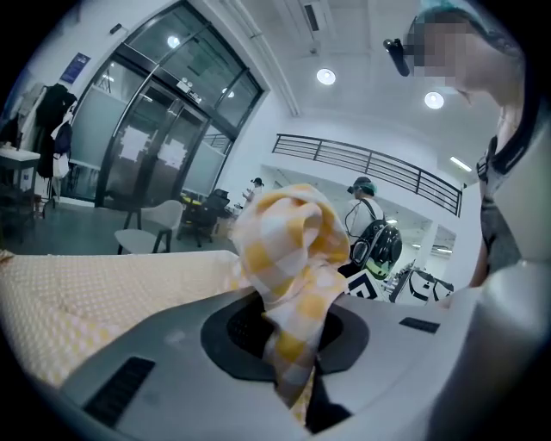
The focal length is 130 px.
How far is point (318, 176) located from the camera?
11.328 feet

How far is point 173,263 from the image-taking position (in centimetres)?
40.9

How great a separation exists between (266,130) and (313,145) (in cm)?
156.3

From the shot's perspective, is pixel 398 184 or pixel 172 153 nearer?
pixel 172 153

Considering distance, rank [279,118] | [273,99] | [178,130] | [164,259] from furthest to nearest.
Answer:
[279,118] > [273,99] > [178,130] > [164,259]

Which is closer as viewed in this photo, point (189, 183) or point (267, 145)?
point (189, 183)

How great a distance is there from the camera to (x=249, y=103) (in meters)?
3.055

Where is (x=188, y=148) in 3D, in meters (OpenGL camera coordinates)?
(-2.011, 1.585, -2.329)

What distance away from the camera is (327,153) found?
11.316 feet

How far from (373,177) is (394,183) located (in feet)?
2.020

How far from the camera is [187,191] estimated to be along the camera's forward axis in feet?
8.992

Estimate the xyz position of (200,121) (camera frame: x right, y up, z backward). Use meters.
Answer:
(-1.765, 2.224, -2.237)

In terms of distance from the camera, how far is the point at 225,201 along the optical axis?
249.4cm

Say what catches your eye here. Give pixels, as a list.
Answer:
- tablecloth (284,250)

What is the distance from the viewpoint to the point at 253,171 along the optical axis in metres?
3.977

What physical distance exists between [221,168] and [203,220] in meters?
1.770

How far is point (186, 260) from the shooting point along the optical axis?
1.530 ft

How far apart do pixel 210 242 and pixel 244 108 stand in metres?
3.775
